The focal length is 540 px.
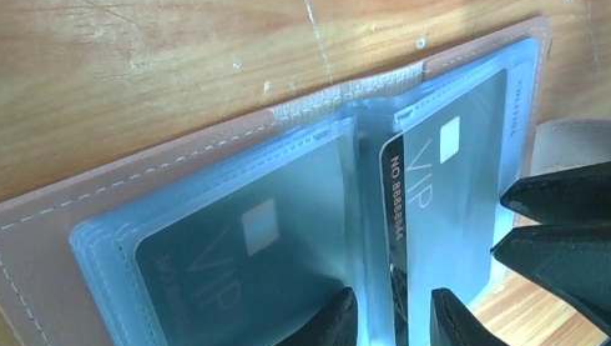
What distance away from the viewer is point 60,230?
0.337 ft

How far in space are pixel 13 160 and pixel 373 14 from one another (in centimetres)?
7.8

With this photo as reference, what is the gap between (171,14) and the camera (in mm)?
101

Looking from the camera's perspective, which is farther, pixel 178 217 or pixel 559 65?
pixel 559 65

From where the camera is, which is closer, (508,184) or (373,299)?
(373,299)

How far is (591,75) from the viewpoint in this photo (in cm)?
20.1

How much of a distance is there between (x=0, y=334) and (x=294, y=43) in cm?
7.8

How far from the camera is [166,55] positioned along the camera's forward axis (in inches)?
4.06

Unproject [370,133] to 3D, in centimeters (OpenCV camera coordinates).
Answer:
(1.6, -0.9, 12.6)

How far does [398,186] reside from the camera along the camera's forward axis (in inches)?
5.21

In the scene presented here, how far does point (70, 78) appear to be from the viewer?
0.314 feet

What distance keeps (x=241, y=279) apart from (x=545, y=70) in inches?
5.07

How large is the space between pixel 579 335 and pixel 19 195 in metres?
0.335

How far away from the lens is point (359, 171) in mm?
130

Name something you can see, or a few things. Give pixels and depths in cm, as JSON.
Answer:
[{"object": "sleeves", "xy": [217, 267], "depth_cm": 11.1}, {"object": "black card", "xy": [393, 225], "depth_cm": 13.6}]

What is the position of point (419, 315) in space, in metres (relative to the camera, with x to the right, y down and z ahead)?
(0.035, 0.044, 0.160)

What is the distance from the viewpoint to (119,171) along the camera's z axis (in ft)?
0.346

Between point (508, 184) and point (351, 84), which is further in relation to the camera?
point (508, 184)
